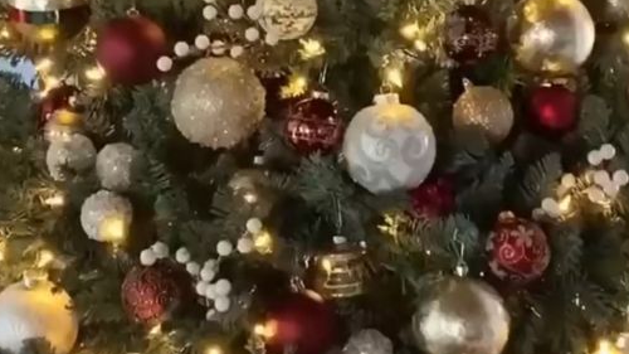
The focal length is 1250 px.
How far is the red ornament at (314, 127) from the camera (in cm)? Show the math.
Edges: (314, 93), (314, 153)
Real size: about 5.4 cm
Apparent size = 153 - 93 = 60 px
Distance = focal length * real size / apparent size = 1250 * 5.4 / 60 = 112.5 cm
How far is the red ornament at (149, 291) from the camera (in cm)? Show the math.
Edges: (153, 264), (153, 326)
Real size: about 5.5 cm
Apparent size = 326 - 264 = 62 px
Distance = focal length * real size / apparent size = 1250 * 5.5 / 62 = 110.9 cm
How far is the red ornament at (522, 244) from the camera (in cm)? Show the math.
Edges: (512, 213), (512, 283)
Real size: about 6.0 cm
Apparent size = 283 - 213 = 70 px
Distance = focal length * real size / apparent size = 1250 * 6.0 / 70 = 107.1 cm
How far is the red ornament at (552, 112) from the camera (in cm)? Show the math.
Edges: (551, 82), (551, 135)
Real size: about 5.0 cm
Apparent size = 135 - 82 = 53 px
Distance = focal length * real size / apparent size = 1250 * 5.0 / 53 = 117.9 cm
